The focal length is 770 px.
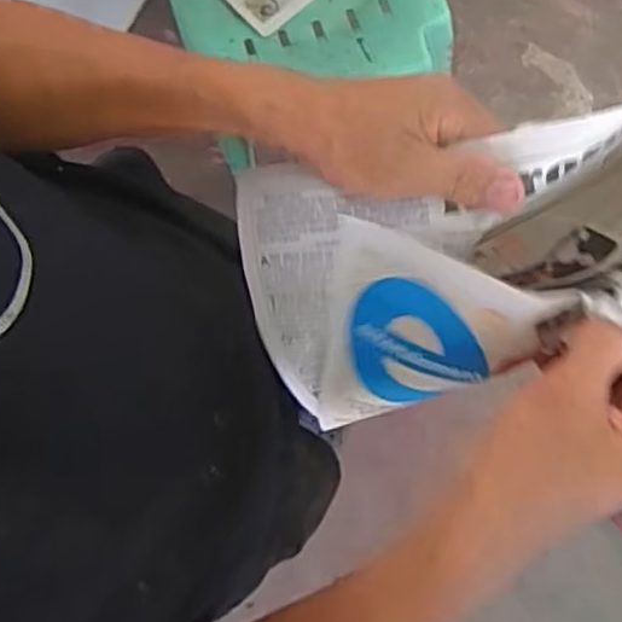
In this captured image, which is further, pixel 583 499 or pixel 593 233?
pixel 593 233

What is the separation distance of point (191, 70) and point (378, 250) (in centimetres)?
14.1

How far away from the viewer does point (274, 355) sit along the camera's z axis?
1.664 ft

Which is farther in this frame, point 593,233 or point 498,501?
point 593,233

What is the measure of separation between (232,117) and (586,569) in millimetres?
1350

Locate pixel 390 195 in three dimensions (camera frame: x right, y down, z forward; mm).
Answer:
(43, -62, 405)

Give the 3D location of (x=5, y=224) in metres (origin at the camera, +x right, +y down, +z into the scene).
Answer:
(-0.114, -0.034, 0.298)

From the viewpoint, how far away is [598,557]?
4.887ft

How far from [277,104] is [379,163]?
0.07m

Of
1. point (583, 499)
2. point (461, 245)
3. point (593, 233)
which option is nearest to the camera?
point (583, 499)

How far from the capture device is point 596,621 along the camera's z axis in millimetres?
1468

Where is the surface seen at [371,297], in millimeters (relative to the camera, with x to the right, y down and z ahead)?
(35, -9, 443)

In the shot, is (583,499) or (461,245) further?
(461,245)

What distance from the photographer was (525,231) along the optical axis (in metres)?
0.58

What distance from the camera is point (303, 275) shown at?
465 millimetres

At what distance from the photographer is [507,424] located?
0.37 metres

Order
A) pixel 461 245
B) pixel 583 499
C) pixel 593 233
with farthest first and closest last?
pixel 593 233 > pixel 461 245 > pixel 583 499

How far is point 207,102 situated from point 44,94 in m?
0.09

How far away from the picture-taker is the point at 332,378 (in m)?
0.49

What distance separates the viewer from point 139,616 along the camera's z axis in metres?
0.34

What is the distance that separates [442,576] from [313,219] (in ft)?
0.65

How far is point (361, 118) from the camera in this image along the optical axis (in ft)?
1.27

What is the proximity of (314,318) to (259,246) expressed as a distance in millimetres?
55
